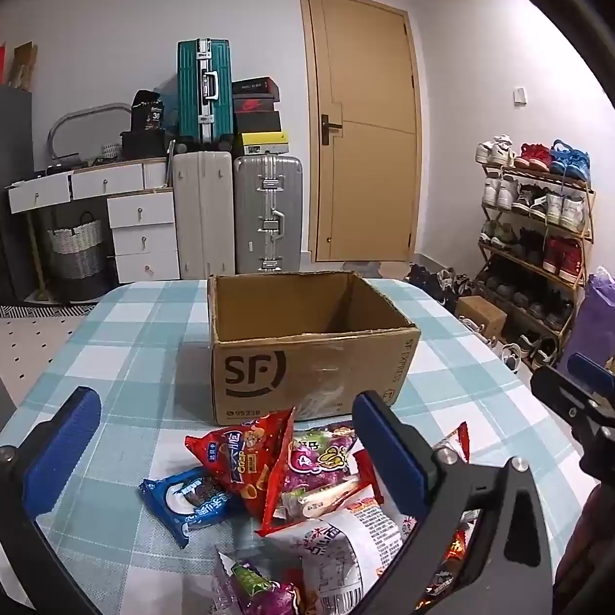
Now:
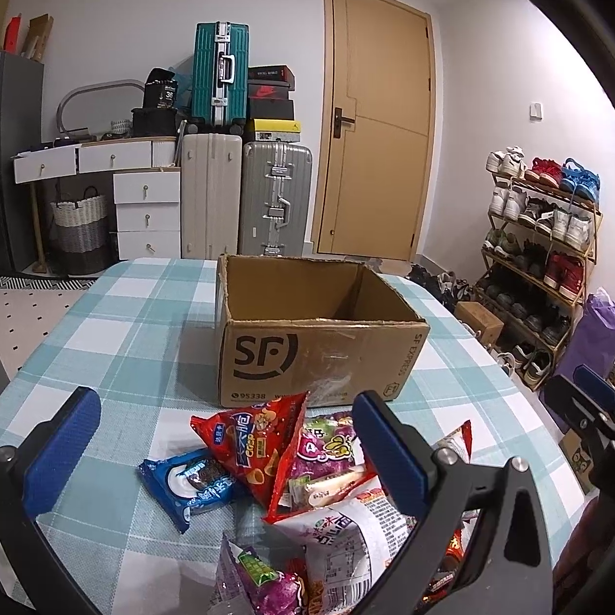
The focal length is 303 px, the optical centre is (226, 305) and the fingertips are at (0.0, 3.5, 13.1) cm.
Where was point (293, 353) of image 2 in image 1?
[283, 369]
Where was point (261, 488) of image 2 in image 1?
[254, 502]
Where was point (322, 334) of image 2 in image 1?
[309, 348]
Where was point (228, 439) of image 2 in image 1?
[221, 457]
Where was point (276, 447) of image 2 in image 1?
[266, 463]
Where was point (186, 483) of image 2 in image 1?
[183, 500]
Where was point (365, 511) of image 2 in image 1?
[355, 521]
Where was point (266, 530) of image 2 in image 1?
[264, 543]
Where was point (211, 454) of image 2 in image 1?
[207, 472]
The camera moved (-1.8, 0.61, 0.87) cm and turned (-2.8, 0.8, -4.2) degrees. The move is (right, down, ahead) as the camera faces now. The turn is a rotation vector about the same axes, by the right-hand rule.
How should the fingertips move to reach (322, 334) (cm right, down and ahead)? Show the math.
In image 1: (309, 348)
Lens distortion: small
With the camera's turn undone = (309, 348) rotated by (2.8, -0.8, 4.2) degrees = (301, 339)
Disparity in x = 301 - 322 = -21 px
Pixels from centre = 301 - 226 = 75 px
Depth = (focal length × move right - pixels from centre × move ahead) / disparity = (303 × (-1.8) - 75 × 0.87) / (-21) = (-545.4 - 65.25) / (-21) = -610.65 / (-21) = 29.1 cm
Right of the camera ≈ 9.5 cm
Down from the camera ≈ 2.8 cm
From the fingertips = (right, down, depth) - fingertips = (9.5, 2.8, 29.1) - (0.0, 3.5, 13.1) = (9.5, -0.7, 16.0) cm
Between the fingers? no
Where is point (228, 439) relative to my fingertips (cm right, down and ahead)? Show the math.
In image 1: (221, 457)
Lens distortion: too large to triangulate
Depth ≈ 23.0 cm
Right of the camera ≈ 0.1 cm
Down from the camera ≈ 10.9 cm
From the fingertips = (right, down, depth) - fingertips = (0.1, 10.9, 23.0) - (0.0, 3.5, 13.1) = (0.1, 7.4, 9.9) cm
Between the fingers? no
